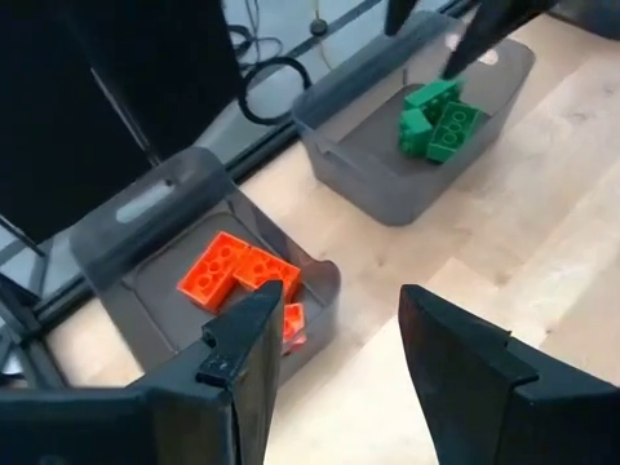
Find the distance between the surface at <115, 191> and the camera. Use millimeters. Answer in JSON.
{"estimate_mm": 1478}
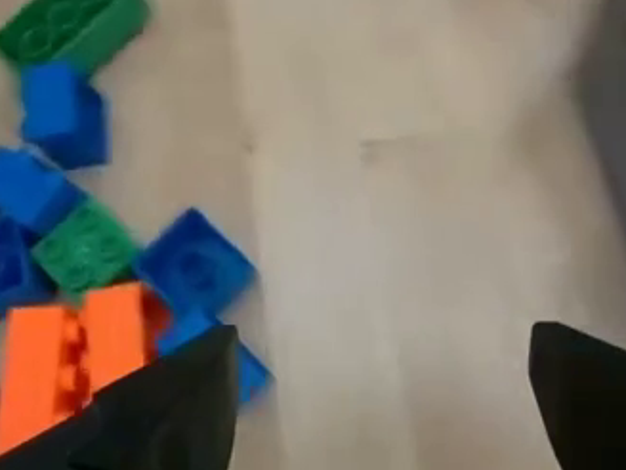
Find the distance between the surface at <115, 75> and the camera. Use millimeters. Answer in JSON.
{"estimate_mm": 277}
